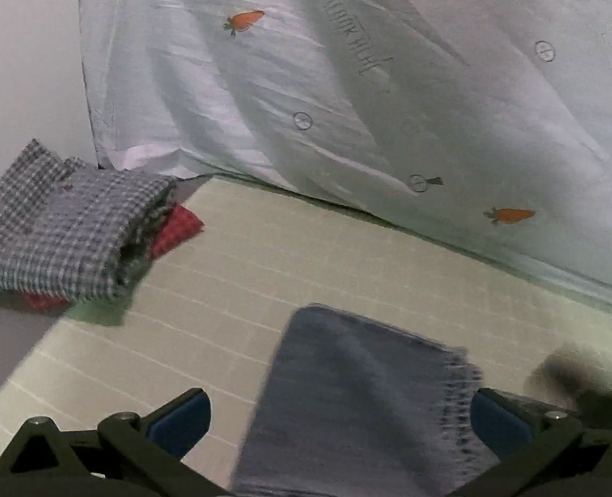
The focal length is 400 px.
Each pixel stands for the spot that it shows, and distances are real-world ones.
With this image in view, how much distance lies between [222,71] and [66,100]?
0.246m

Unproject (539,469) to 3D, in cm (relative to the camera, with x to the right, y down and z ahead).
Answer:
(4.6, 4.3, 6.0)

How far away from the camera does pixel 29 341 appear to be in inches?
13.55

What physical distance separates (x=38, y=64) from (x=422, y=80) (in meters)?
0.522

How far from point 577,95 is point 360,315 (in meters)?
0.398

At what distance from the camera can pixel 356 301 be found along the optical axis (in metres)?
0.465

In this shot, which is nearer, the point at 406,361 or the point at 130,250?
the point at 406,361

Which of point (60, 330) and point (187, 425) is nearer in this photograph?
point (187, 425)

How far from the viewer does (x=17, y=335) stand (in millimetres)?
346

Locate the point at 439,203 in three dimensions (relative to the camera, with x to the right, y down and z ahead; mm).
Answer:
(191, -69, 548)

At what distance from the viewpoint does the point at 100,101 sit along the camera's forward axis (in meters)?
0.551

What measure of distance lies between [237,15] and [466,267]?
502 mm

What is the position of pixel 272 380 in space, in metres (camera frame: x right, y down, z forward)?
(-0.033, 0.121, 0.349)

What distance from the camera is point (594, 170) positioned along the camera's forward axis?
1.371 feet

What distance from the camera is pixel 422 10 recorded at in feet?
1.333

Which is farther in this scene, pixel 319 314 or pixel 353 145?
pixel 353 145

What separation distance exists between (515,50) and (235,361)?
484 mm

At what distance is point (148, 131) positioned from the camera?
618 mm

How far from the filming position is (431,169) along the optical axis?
521mm

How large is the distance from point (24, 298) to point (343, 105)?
0.483 metres

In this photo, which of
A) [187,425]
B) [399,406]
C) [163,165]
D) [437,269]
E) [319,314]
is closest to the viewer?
[187,425]

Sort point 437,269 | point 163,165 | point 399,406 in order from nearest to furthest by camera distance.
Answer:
point 399,406 → point 437,269 → point 163,165

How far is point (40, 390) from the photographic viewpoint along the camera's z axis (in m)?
0.301
